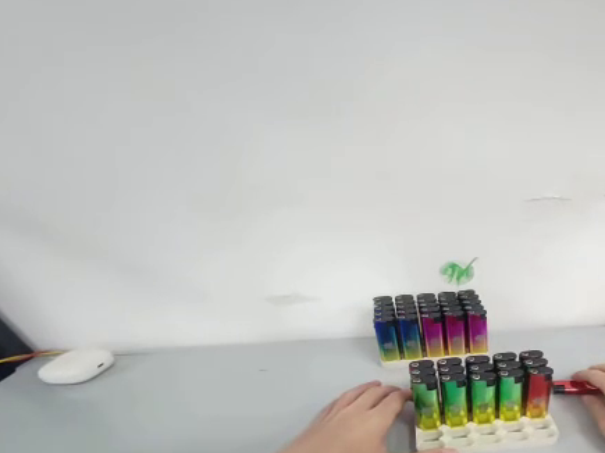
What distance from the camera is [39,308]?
649 millimetres

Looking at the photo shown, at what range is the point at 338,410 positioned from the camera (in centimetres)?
32.7

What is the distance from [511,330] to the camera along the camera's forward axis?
1.598ft

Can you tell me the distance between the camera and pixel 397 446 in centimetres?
32.9

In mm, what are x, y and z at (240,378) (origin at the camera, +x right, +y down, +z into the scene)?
(-73, 207, 498)

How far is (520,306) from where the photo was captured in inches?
18.68

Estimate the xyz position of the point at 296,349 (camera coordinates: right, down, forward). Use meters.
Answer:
(-0.018, 0.179, 0.527)

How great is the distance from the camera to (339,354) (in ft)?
1.615

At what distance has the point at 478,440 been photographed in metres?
0.295

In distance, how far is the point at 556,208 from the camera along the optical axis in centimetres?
43.3

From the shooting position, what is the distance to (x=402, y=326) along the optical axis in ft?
1.423
